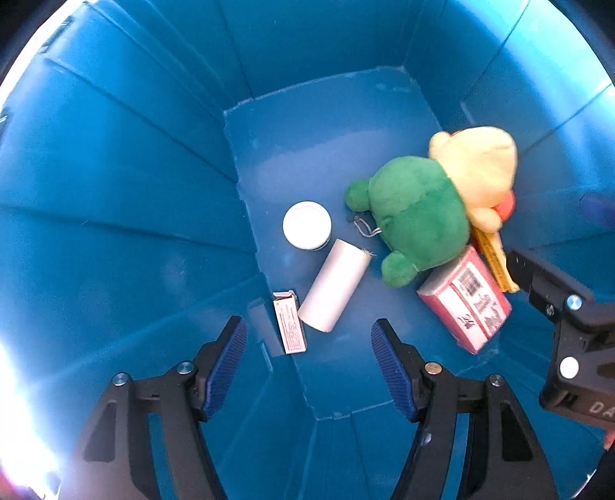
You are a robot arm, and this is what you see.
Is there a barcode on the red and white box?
Yes, the red and white box has a barcode on it.
Which object, the deep blue bin at (x=327, y=134) or the surface at (x=464, y=395), has more distance to the camera?
The deep blue bin at (x=327, y=134)
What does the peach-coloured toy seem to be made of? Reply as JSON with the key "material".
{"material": "soft plush fabric"}
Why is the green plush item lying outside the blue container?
The green plush item is actually inside the blue container.
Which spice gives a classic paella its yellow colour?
Saffron
